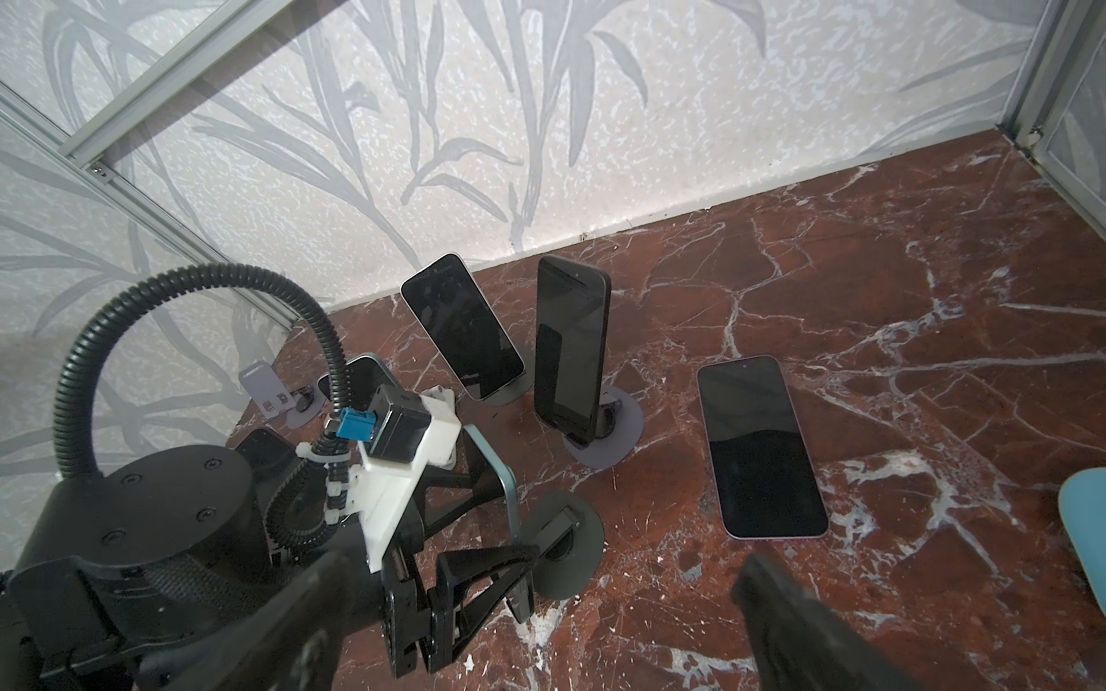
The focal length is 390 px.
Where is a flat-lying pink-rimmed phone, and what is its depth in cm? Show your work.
Position in the image: (760, 443)
Edge pixels: (744, 358), (779, 538)
Size in pixels = √((779 − 744)² + (538 − 358)²) = 183 px
True size ≈ 14.4 cm
Depth = focal length × true size ÷ size in pixels = 390 × 14.4 ÷ 183 = 30.7 cm
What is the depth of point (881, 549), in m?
0.264
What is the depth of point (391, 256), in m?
0.724
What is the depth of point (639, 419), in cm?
38.8
